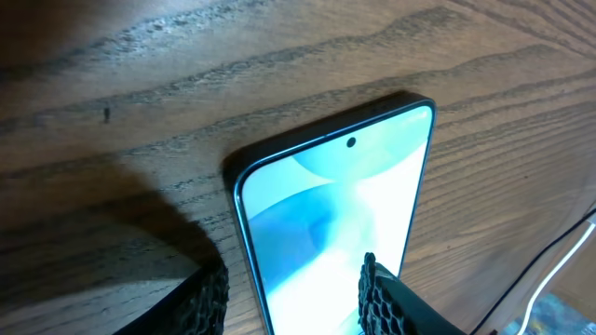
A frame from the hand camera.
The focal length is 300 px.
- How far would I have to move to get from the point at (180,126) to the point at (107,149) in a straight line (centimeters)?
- 1.6 cm
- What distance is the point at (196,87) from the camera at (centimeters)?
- 6.9 cm
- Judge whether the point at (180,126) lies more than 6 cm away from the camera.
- Yes
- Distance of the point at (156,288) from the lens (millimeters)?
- 91 mm
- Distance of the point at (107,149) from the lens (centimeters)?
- 6.5 cm
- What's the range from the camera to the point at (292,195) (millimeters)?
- 90 mm
